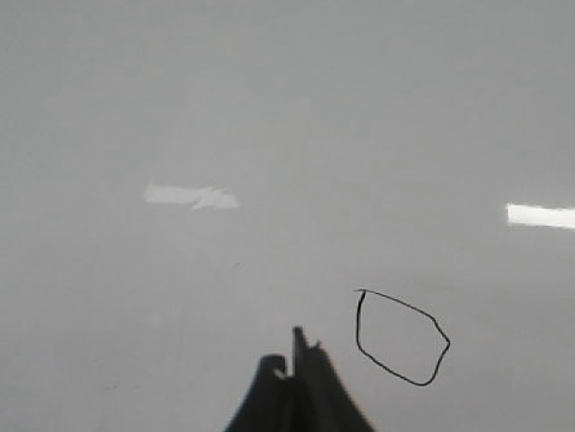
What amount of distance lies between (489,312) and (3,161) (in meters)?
0.42

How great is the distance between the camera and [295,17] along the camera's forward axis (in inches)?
18.58

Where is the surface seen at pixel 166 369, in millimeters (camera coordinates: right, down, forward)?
(-89, 114, 468)

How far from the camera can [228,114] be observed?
478mm

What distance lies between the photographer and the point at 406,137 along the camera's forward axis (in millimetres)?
426

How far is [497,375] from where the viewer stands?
38.2cm

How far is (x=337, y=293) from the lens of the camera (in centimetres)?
42.7

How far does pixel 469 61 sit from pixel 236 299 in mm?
227

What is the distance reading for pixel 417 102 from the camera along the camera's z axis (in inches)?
16.84

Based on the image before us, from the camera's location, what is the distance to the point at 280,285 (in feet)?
1.45

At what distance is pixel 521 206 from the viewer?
15.44 inches

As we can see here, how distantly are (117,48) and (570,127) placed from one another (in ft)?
1.15

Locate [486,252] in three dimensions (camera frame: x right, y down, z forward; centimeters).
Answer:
(12.4, 2.2, 39.5)

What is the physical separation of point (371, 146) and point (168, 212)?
164 mm

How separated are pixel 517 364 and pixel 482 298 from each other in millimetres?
43

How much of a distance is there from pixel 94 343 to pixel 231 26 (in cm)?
26.8

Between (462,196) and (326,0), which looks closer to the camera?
(462,196)

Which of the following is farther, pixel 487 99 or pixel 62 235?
pixel 62 235

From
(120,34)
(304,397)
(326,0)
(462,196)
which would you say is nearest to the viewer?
(304,397)

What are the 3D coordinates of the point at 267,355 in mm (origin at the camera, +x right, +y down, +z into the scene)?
(-14, 97, 440)

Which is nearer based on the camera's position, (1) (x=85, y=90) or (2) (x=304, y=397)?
(2) (x=304, y=397)

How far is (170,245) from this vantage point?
48.1 cm

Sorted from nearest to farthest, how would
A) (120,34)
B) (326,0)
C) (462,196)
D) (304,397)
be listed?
(304,397), (462,196), (326,0), (120,34)
